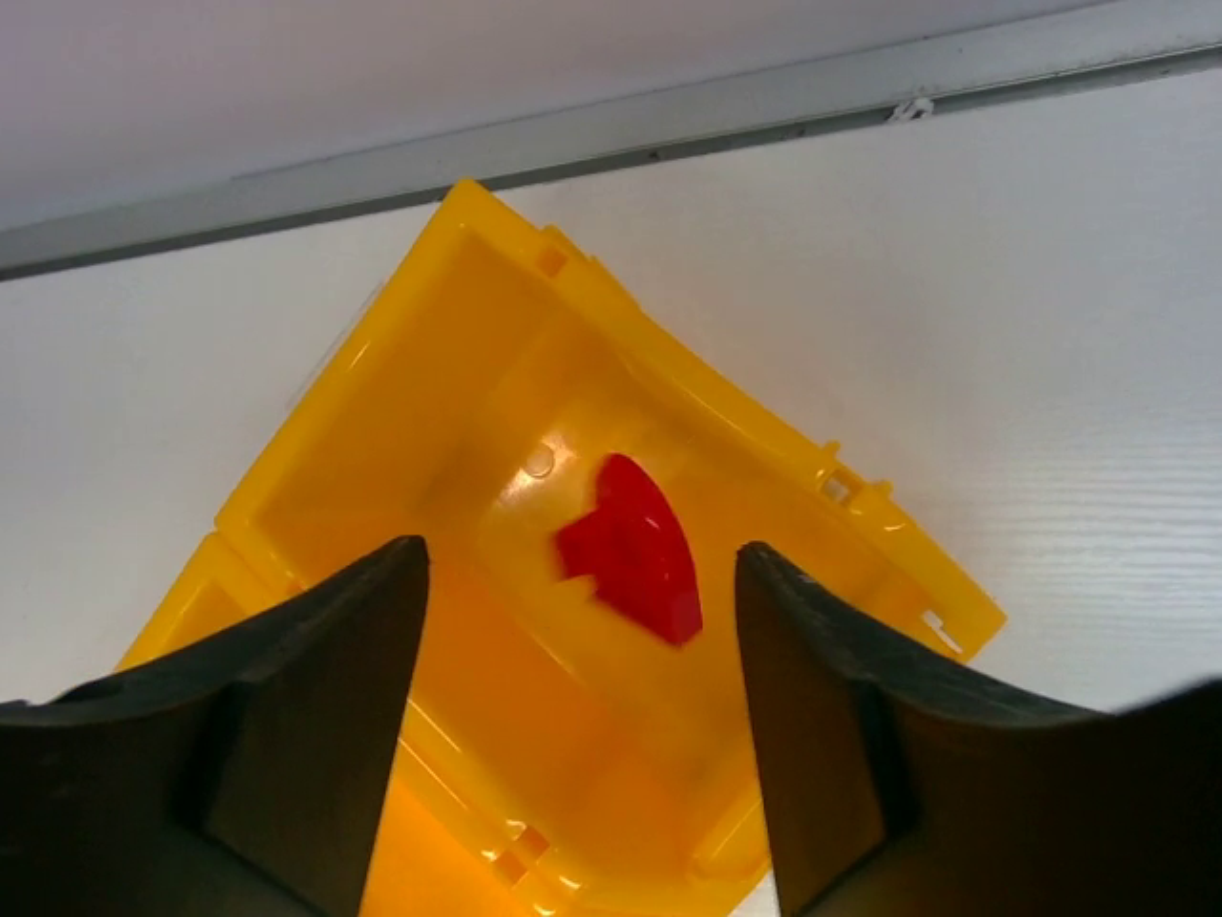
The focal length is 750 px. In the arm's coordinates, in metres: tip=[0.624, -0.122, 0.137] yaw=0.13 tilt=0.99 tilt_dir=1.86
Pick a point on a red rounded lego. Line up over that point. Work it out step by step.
Red rounded lego: at (631, 547)
Where the gripper would land: (656, 548)
Gap right in the image ≈ -0.009 m
Gap up in the image ≈ 0.000 m
Image right, in the arm's axes = (cos(yaw), sin(yaw)) = (cos(0.13), sin(0.13)) = (0.992, 0.130)
Image up, in the arm's axes = (-sin(yaw), cos(yaw)) = (-0.130, 0.992)
Move = gap right × image right + gap up × image up = -0.009 × (0.992, 0.130) + 0.000 × (-0.130, 0.992) = (-0.009, -0.001) m
New position = tip + move = (0.624, -0.122) + (-0.009, -0.001) = (0.615, -0.123) m
Length of the move = √((-0.009)² + (-0.001)²) = 0.009 m
Lined up already (within 0.02 m)? 0.009 < 0.02, so yes
